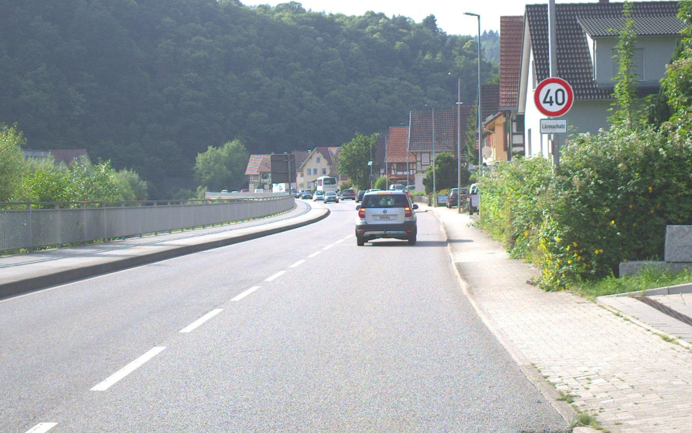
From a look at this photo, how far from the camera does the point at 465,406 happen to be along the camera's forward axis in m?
9.66

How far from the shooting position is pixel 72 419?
9.02 meters

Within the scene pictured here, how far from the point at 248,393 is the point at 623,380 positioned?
9.60 ft

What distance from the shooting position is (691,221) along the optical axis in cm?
1874

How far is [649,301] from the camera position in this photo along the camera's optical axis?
1675 centimetres

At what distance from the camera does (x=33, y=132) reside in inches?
1279

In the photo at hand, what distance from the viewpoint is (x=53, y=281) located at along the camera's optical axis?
875 inches

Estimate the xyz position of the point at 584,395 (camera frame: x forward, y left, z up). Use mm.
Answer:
(9938, -1796, -1335)

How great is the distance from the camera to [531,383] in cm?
1085

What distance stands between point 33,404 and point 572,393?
13.3ft

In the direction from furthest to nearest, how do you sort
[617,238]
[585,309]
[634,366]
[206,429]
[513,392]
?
[617,238] > [585,309] > [634,366] > [513,392] > [206,429]

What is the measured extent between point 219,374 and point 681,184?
9876mm

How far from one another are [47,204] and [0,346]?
2228 centimetres

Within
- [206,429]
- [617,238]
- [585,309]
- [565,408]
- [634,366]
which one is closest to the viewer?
[206,429]

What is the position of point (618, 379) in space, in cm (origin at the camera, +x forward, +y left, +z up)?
(1046, -216, -128)

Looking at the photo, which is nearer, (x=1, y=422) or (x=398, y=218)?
(x=1, y=422)

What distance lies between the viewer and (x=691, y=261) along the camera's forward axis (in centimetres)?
1832

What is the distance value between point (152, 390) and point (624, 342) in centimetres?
500

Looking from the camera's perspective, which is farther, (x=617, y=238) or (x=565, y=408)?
(x=617, y=238)

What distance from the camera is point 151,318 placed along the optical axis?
16.5m

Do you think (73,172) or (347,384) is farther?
(73,172)

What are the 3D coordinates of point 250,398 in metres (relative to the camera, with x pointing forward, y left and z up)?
(9.92, 0.72, -1.36)

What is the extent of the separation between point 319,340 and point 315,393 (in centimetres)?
372
